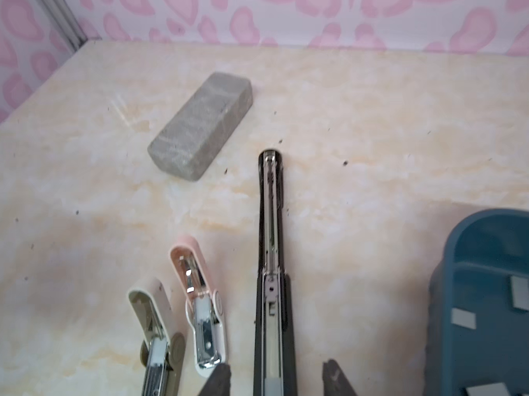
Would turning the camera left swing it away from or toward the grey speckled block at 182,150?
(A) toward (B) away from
(A)
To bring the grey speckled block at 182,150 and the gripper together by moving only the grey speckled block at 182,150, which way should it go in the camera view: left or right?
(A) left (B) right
(B)
